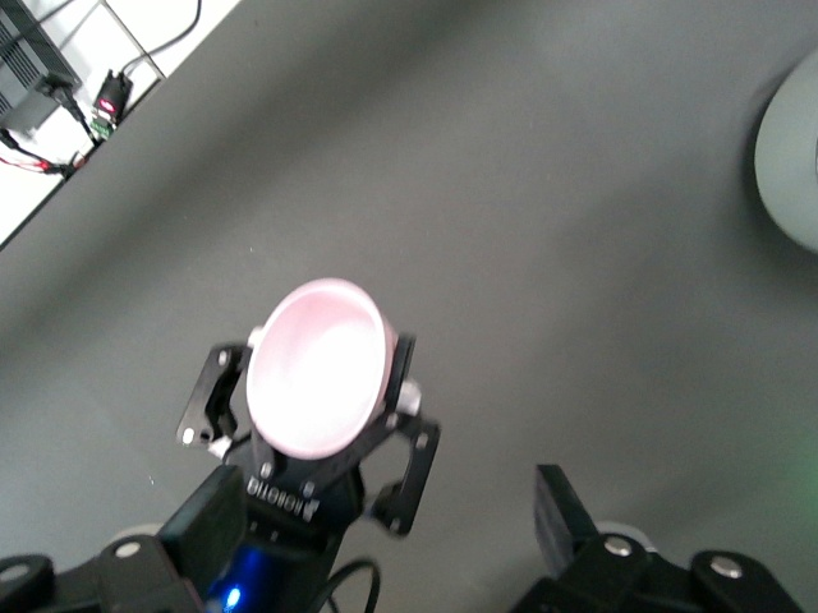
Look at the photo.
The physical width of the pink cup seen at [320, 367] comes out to 78 mm.
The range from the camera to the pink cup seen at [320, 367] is 243 mm.
